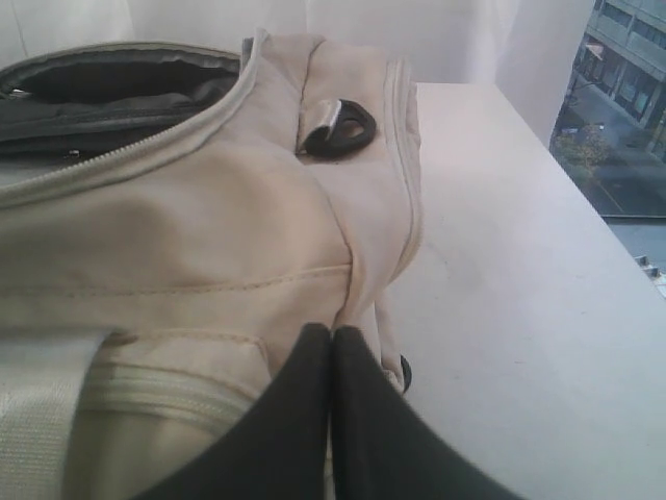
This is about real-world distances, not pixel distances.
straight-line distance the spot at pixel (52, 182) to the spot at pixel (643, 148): 2328 millimeters
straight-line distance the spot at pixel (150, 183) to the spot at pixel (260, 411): 107 millimeters
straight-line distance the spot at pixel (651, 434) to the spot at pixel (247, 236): 255 millimeters
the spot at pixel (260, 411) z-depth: 79 millimeters
